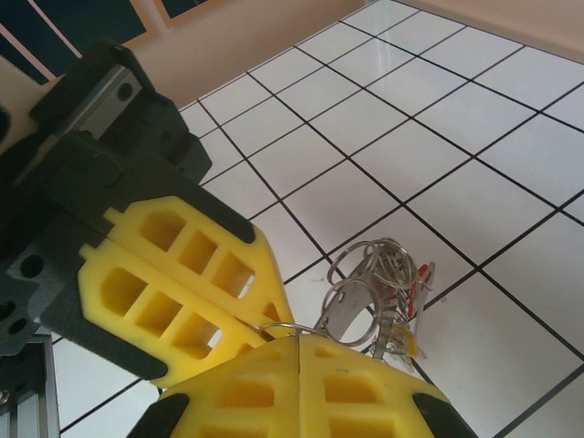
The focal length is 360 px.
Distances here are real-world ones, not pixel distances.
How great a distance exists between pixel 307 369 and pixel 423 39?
24.13 inches

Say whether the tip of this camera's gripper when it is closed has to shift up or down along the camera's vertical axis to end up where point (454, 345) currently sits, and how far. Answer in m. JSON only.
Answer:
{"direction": "down", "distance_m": 0.065}

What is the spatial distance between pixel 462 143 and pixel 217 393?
424mm

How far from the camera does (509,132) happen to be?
0.404 metres

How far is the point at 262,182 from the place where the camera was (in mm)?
458

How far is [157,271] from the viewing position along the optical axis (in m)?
0.096

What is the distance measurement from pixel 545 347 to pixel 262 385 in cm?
29.0

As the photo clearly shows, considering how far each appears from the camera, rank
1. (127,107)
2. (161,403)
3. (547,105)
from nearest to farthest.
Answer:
1. (161,403)
2. (127,107)
3. (547,105)

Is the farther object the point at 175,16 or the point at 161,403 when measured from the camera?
the point at 175,16

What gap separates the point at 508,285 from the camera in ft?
1.005

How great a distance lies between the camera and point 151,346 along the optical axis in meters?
0.093

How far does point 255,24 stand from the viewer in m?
0.644

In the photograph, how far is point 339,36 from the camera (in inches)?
24.79

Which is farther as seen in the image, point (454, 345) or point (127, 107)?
point (454, 345)

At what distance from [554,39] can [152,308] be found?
0.620 metres

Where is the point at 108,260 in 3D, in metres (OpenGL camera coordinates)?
(-0.048, -0.010, -0.093)

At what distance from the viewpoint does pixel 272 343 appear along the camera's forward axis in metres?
0.084

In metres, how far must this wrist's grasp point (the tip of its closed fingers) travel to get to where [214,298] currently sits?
0.027

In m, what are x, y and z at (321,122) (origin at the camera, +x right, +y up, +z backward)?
(0.041, 0.138, -0.499)

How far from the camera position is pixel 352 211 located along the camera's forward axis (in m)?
0.395

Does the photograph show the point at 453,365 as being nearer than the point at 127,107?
No

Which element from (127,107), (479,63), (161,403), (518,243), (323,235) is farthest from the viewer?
(479,63)

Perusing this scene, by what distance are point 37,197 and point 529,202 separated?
0.391 meters

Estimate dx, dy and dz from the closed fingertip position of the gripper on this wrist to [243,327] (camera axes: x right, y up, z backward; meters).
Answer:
(-0.016, 0.006, -0.006)

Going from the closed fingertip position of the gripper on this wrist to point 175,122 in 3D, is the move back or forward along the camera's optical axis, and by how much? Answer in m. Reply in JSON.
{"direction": "forward", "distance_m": 0.044}

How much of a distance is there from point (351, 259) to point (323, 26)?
1.805 feet

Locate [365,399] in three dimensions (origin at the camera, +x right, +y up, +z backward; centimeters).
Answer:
(1.5, -3.5, -7.2)
